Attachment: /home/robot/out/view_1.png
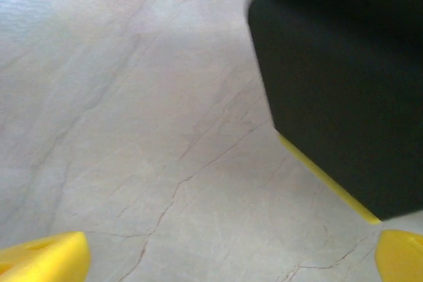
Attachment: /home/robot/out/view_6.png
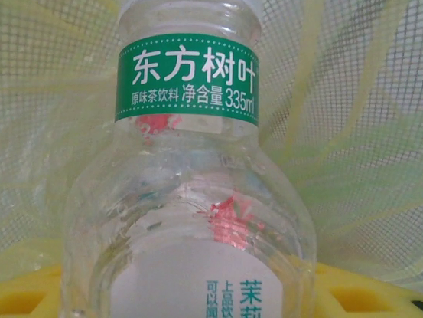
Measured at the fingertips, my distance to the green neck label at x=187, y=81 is 2.3 inches.
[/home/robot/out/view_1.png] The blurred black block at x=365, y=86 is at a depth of 1.9 inches.
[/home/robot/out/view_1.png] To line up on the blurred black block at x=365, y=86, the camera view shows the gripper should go up.
